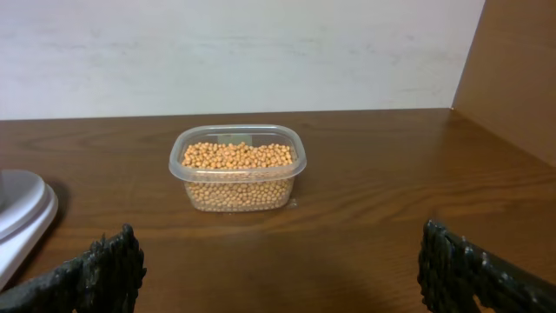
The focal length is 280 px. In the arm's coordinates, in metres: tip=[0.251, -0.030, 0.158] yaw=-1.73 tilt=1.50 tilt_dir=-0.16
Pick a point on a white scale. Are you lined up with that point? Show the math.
White scale: pixel (28, 196)
Spot straight below the gripper: below the picture
Offset right in the picture ~ -0.274 m
Offset up in the picture ~ 0.182 m
Picture right, in the arm's axes = (cos(yaw), sin(yaw)) = (cos(-1.73), sin(-1.73)) = (-0.159, -0.987)
Picture up, in the arm's axes = (-sin(yaw), cos(yaw)) = (0.987, -0.159)
Move = offset right * picture right + offset up * picture up = -0.274 * (-0.159, -0.987) + 0.182 * (0.987, -0.159) = (0.223, 0.242) m
Target = tip + move = (0.251, -0.030) + (0.223, 0.242) = (0.474, 0.212) m
Distance to move = sqrt(0.223**2 + 0.242**2) = 0.329 m
Lined up (within 0.02 m)? 0.329 >= 0.02, so no
